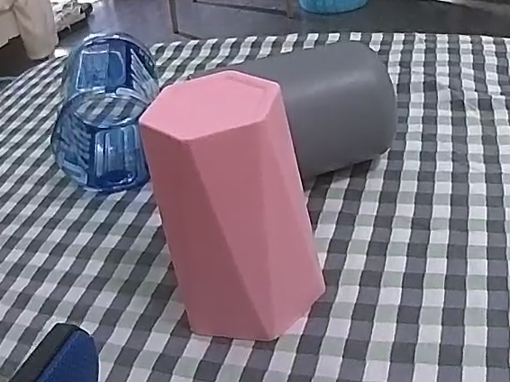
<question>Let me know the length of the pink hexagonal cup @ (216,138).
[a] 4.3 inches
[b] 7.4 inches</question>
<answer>[a] 4.3 inches</answer>
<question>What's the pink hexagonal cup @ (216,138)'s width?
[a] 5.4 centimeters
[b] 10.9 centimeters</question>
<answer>[a] 5.4 centimeters</answer>
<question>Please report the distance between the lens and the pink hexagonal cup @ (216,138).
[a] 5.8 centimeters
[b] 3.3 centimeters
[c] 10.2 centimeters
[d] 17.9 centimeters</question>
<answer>[d] 17.9 centimeters</answer>
